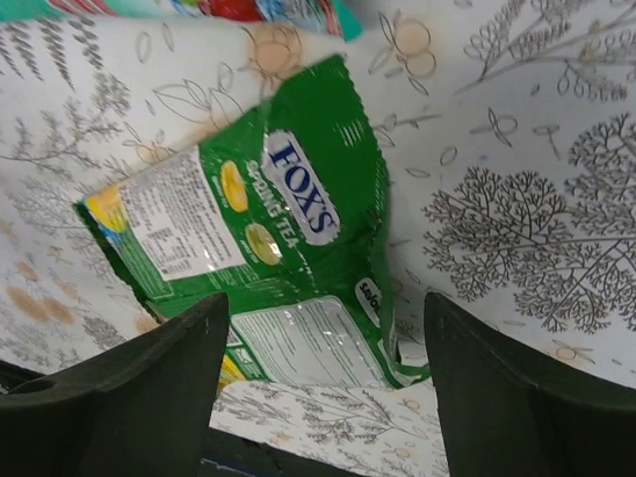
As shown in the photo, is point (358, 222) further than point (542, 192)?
Yes

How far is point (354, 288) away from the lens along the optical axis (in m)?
0.173

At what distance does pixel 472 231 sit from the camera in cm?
15.7

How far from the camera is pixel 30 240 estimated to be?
30.2 centimetres

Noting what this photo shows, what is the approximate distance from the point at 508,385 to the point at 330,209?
0.318ft

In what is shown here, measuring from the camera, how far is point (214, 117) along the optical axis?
17.5 cm

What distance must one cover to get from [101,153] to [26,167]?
6.7 cm

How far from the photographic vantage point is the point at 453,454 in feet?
0.369

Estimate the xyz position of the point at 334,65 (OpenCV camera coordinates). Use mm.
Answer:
(5, -53, 141)

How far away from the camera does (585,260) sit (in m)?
0.146

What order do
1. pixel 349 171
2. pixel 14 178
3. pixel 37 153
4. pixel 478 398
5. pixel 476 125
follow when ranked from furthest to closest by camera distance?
pixel 14 178
pixel 37 153
pixel 349 171
pixel 476 125
pixel 478 398

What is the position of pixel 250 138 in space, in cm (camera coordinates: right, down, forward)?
(-2.3, -3.4, 15.5)

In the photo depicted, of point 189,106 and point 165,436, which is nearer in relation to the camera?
point 165,436

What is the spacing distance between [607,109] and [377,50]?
0.064m

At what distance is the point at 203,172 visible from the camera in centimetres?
17.0

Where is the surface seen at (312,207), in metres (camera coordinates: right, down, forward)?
(-0.002, -0.011, 0.161)

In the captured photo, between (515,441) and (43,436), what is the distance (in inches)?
2.72

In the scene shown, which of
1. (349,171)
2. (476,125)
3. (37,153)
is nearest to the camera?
(476,125)

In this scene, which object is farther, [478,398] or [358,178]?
[358,178]

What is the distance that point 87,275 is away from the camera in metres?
0.298

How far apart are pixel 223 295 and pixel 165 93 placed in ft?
0.278

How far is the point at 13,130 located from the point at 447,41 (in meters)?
0.220

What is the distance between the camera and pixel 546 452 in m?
0.063
